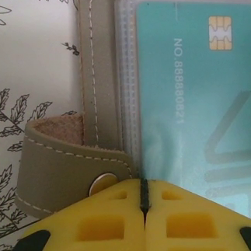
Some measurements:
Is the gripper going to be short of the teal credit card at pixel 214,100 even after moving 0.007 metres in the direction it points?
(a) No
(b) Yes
b
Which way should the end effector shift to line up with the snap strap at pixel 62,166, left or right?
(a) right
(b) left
b
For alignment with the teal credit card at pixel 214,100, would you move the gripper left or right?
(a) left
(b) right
b
